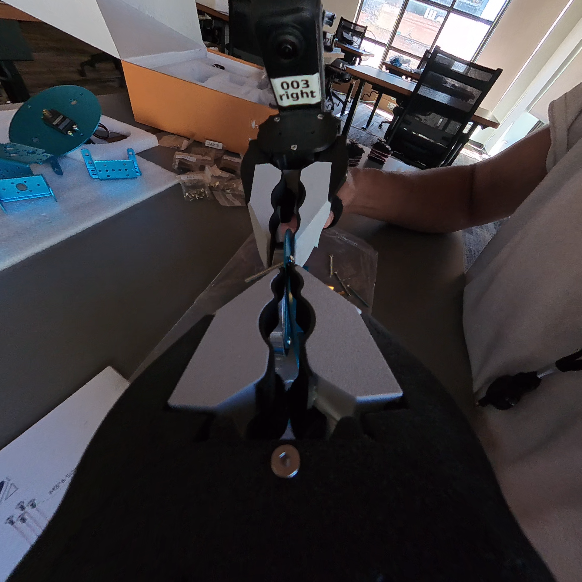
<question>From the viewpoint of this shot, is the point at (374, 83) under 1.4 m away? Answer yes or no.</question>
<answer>No</answer>
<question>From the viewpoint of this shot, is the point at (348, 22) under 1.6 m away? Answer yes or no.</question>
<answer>No</answer>
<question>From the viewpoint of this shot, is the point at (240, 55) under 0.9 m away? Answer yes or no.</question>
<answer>No</answer>
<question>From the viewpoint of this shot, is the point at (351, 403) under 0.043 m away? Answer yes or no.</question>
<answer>No</answer>
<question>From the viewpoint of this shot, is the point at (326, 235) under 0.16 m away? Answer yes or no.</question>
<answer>No</answer>
